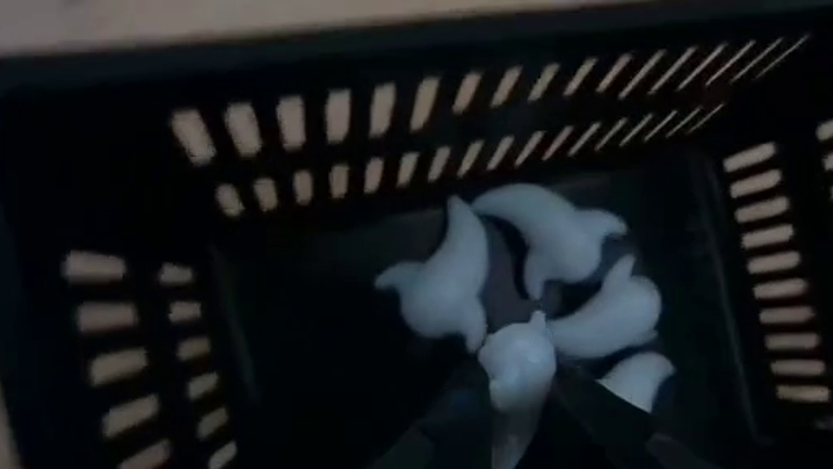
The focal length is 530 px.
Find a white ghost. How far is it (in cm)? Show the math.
Position in the image: (564, 231)
Endpoints: (530, 185), (587, 277)
Apparent size = sqrt((587 - 530)**2 + (277 - 185)**2) = 108 px
Actual size ~ 2.4 cm
Depth = focal length * actual size / apparent size = 530 * 2.4 / 108 = 11.8 cm
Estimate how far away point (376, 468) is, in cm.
6.5
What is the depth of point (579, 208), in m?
0.130
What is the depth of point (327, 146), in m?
0.081
